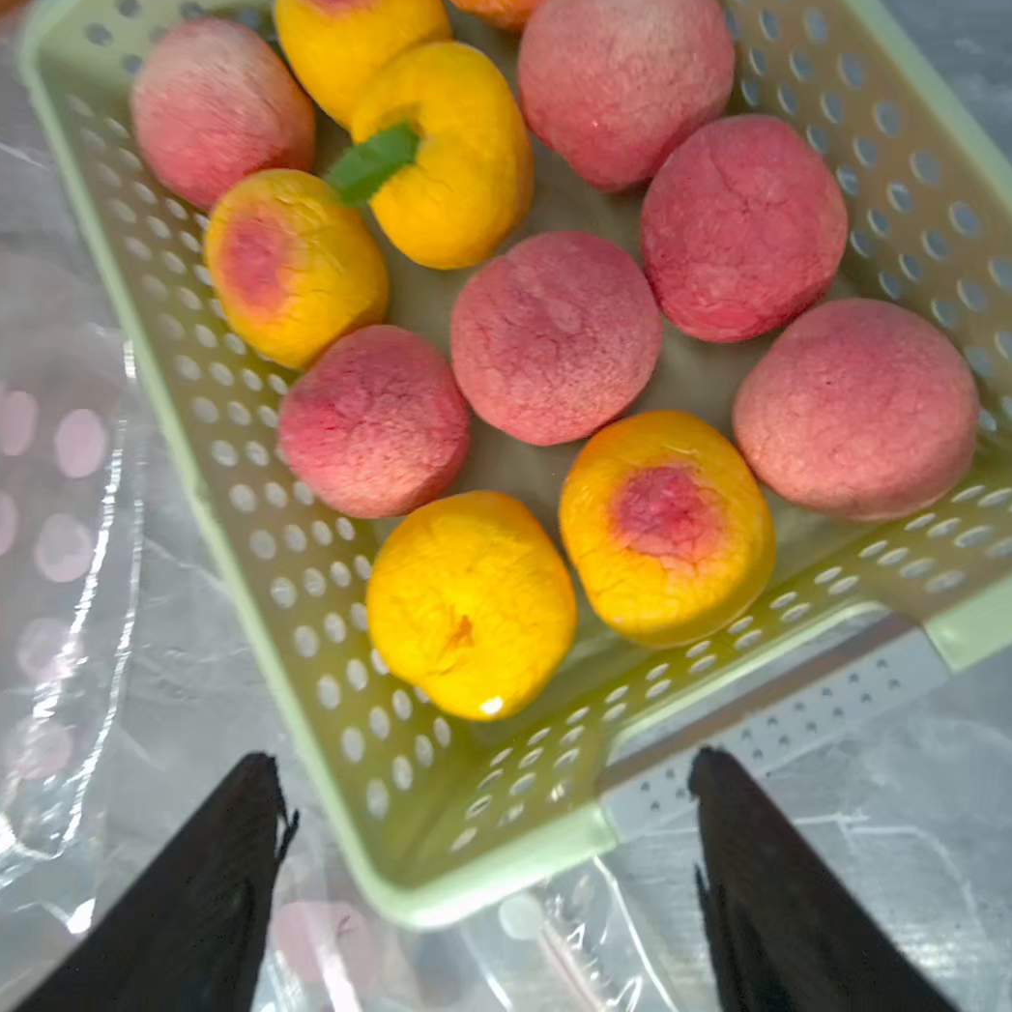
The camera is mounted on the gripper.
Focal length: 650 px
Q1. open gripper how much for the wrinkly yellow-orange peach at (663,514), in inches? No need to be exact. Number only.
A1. 2

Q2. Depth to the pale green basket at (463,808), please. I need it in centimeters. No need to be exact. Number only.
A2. 19

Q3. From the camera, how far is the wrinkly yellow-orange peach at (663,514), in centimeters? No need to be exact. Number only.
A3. 18

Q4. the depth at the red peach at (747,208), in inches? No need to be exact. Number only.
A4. 7

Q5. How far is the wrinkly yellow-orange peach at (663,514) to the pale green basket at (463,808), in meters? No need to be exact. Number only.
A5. 0.10

